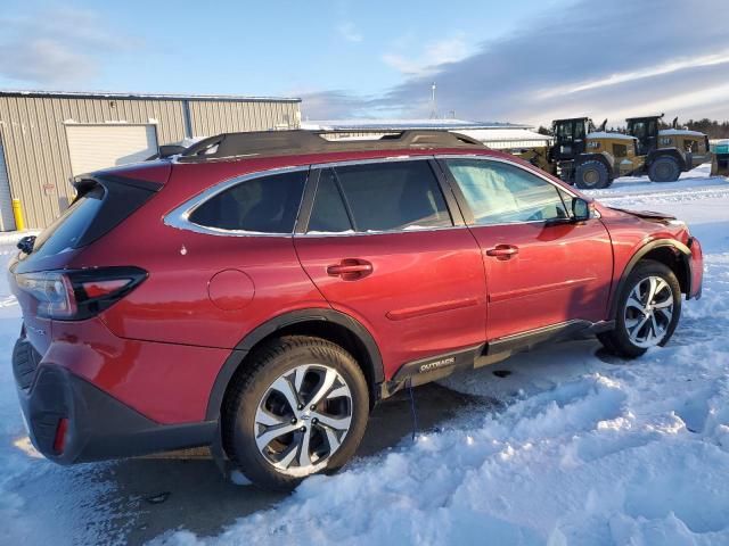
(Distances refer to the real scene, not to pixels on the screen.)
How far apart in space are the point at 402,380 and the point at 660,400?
161 centimetres

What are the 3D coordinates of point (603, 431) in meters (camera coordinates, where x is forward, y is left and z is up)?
(2.97, -1.30, -0.87)

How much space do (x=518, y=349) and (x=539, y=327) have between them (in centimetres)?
23

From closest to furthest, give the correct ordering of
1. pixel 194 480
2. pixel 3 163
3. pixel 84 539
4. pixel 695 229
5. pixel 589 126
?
1. pixel 84 539
2. pixel 194 480
3. pixel 695 229
4. pixel 3 163
5. pixel 589 126

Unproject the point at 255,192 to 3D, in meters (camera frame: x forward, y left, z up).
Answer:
(2.75, 0.55, 0.40)

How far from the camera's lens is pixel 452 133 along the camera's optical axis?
349cm

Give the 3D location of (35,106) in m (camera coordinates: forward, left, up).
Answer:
(17.84, 10.76, 5.46)

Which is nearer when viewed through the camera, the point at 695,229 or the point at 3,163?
the point at 695,229

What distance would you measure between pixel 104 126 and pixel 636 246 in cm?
1937

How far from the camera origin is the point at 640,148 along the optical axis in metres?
22.5

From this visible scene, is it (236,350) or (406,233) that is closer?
(236,350)

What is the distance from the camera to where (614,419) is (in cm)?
313

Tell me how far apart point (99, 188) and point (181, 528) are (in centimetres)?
170

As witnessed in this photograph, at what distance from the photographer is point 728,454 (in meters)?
2.58

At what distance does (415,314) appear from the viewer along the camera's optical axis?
3.04m

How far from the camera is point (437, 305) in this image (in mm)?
3111

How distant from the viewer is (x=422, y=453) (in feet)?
9.82

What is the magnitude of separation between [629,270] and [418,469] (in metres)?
2.32

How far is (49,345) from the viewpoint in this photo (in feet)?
7.75

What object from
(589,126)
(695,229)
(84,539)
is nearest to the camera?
(84,539)

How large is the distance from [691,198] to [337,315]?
1555cm

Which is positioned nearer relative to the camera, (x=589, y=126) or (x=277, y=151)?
(x=277, y=151)

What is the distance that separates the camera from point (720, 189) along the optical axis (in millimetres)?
17219
